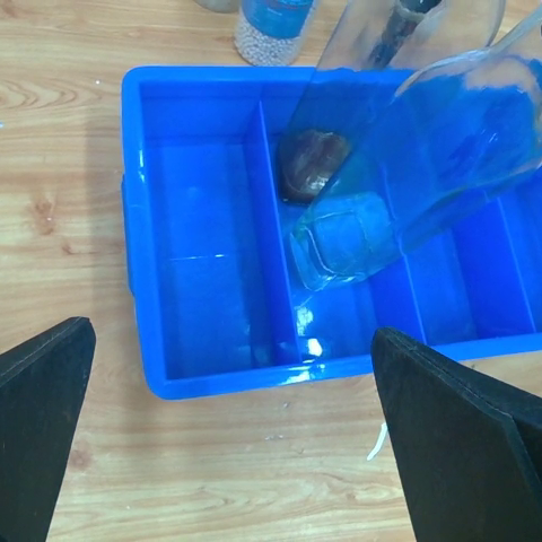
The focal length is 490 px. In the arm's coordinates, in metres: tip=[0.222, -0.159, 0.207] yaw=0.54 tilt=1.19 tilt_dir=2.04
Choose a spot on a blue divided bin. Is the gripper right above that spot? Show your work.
Blue divided bin: pixel (541, 277)
Going straight down, the gripper lands at: (192, 376)
Error right in the picture ≈ 0.293 m
Error up in the picture ≈ 0.100 m
Picture right, in the arm's axes = (cos(yaw), sin(yaw)) = (cos(0.54), sin(0.54)) = (0.858, 0.514)
Picture up, in the arm's axes = (-sin(yaw), cos(yaw)) = (-0.514, 0.858)
Move = error right * picture right + error up * picture up = 0.293 * (0.858, 0.514) + 0.100 * (-0.514, 0.858) = (0.200, 0.236) m
Goal = tip + move = (0.222, -0.159) + (0.200, 0.236) = (0.422, 0.077) m
Distance to move = sqrt(0.200^2 + 0.236^2) = 0.309 m
Lined up (within 0.02 m)? 0.309 >= 0.02, so no
